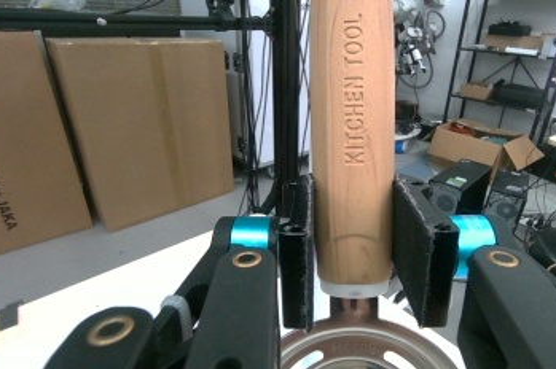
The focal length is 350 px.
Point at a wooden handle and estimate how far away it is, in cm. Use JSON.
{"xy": [351, 23], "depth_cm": 9.1}
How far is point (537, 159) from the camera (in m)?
2.46
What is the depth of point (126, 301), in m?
0.52
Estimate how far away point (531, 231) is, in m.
1.74
